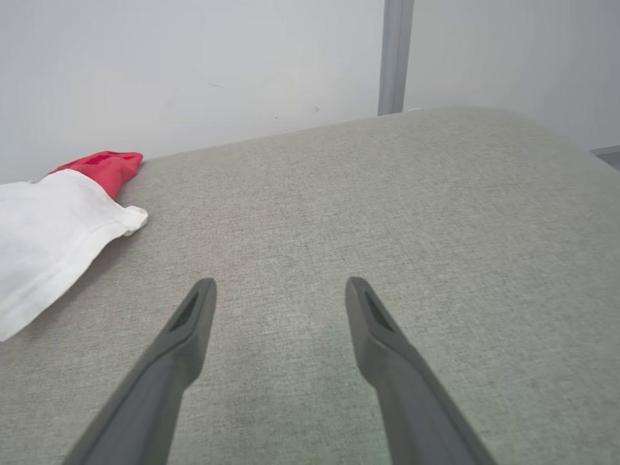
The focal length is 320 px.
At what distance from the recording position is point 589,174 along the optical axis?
266 millimetres

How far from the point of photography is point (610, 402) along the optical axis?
0.15 metres

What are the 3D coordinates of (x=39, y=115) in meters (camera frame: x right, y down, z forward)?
(-0.379, -0.164, 0.398)

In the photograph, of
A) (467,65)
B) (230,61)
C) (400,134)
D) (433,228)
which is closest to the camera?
(433,228)

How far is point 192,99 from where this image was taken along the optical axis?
436 millimetres

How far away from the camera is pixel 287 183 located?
270mm

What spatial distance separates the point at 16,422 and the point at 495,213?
30.9 centimetres

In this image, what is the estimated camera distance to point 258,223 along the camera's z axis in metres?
0.23

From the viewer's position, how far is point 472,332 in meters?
0.17

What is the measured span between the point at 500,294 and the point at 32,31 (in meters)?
0.54

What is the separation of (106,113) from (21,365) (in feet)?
1.24

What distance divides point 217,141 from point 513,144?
376 mm

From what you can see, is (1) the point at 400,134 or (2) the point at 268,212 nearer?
(2) the point at 268,212

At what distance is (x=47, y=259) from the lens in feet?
0.56

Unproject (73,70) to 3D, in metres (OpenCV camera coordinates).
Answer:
(-0.309, -0.213, 0.377)

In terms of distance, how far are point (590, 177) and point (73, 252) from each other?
0.37 metres

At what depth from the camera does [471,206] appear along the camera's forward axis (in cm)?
23.8

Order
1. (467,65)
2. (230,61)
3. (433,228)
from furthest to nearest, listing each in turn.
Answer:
(467,65), (230,61), (433,228)

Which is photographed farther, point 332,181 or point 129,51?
point 129,51

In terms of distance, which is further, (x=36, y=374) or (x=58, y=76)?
(x=58, y=76)

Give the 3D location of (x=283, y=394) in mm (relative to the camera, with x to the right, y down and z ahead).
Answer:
(-13, 76, 149)

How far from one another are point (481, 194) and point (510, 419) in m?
0.16

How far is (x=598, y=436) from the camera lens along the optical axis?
0.451 ft
